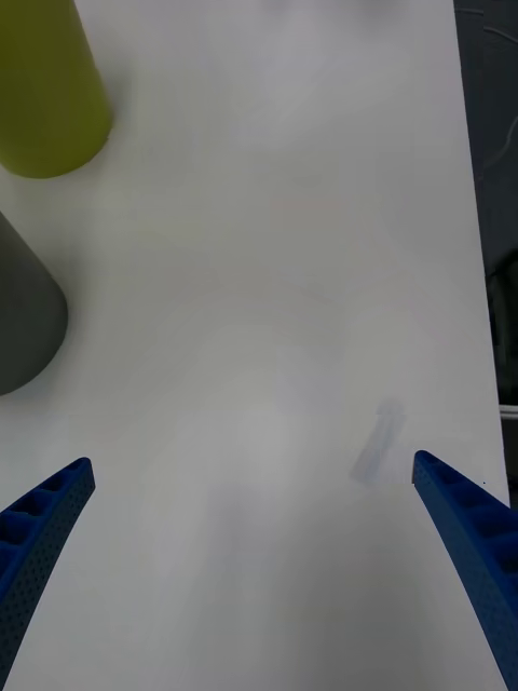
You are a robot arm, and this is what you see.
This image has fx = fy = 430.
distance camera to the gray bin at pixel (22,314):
14 in
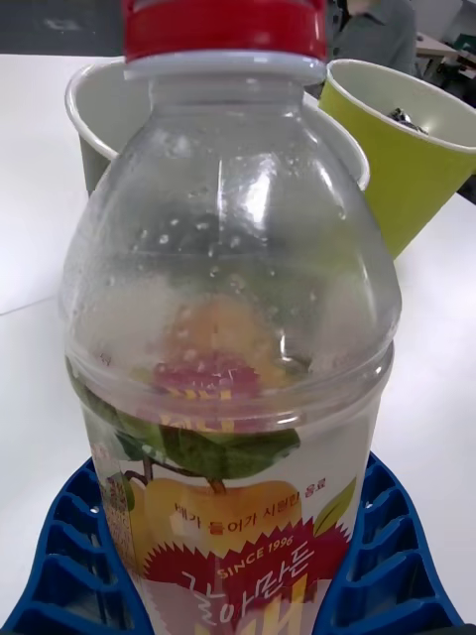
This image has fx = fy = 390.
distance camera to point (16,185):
20 in
